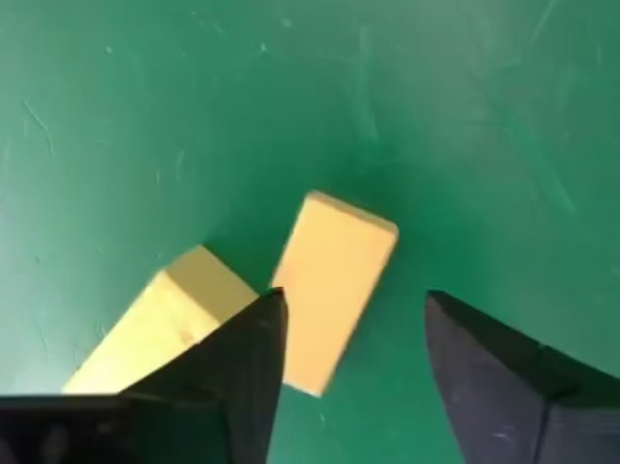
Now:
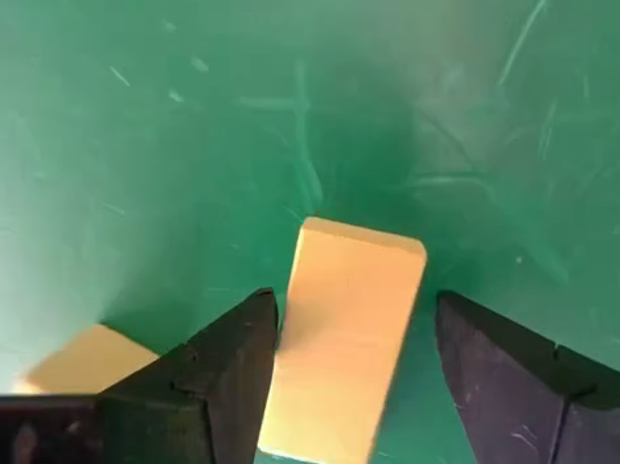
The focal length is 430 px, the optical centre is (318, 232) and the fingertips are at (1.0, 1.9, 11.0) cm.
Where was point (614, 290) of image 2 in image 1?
[613, 225]
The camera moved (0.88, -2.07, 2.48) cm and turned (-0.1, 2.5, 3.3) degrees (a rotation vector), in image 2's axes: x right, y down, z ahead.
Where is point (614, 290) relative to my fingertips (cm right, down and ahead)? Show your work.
Match in image 1: (613, 225)
Lens distortion: small
Corrected for the turn = (613, 225) rotated by (0.1, -2.5, -3.3) degrees = (585, 208)
Shift in y = 208 - 290 = -82 px
Pixels from centre = 208 - 232 = -24 px
Depth = (focal length * move down - pixels from centre * move ahead) / shift = (430 * (-2.07) - (-24) * 2.48) / (-82) = (-890.1 - (-59.52)) / (-82) = -830.58 / (-82) = 10.1 cm
Right of the camera = (x - centre x) * depth / focal length = (614 - 318) * 10.1 / 430 = 7.0 cm
Down from the camera = (y - centre y) * depth / focal length = (290 - 232) * 10.1 / 430 = 1.4 cm
Offset = (right, down, depth) - fingertips = (7.0, 1.4, 10.1) - (1.0, 1.9, 11.0) = (6.0, -0.5, -0.9) cm
If I closed now, would that point be between the fingertips? no
